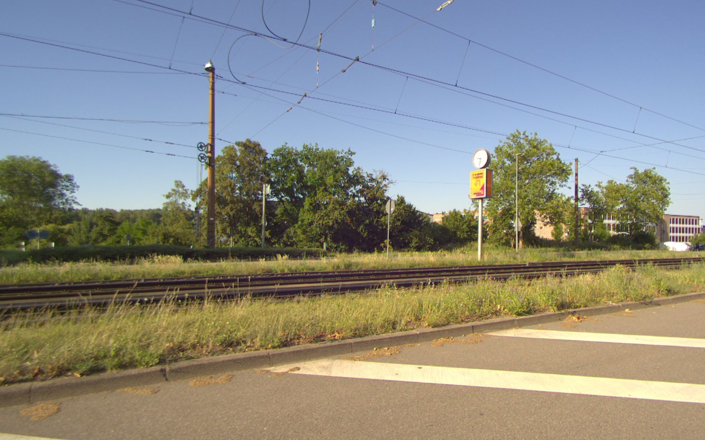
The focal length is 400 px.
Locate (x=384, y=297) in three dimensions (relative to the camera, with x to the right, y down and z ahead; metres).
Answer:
(0.54, 1.23, 6.54)

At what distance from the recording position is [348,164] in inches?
1805

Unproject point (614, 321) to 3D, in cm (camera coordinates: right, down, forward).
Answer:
(435, 162, 647)

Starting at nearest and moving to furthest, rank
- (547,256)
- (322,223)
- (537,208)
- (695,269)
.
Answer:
(695,269) → (547,256) → (322,223) → (537,208)

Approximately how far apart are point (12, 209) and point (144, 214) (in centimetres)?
2634

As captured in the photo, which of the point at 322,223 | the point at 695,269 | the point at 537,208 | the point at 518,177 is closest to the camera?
the point at 695,269

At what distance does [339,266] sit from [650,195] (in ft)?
192

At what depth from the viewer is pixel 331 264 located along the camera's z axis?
14498mm

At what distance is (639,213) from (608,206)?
7799mm

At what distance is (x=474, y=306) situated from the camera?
6366 millimetres

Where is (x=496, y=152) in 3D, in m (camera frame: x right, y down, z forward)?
(17.13, -7.70, 47.13)

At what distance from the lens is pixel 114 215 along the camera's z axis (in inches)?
2666

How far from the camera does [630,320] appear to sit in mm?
6610

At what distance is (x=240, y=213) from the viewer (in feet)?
140

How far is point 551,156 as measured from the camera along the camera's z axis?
45.3m

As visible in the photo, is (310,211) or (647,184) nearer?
(310,211)

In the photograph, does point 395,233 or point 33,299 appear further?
point 395,233

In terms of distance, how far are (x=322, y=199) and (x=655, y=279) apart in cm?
4023

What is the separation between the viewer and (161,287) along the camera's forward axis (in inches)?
369

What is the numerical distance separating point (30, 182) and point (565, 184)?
8333cm

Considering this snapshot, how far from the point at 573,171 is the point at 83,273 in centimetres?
5523

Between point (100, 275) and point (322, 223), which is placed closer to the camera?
point (100, 275)

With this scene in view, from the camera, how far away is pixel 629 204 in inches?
2176
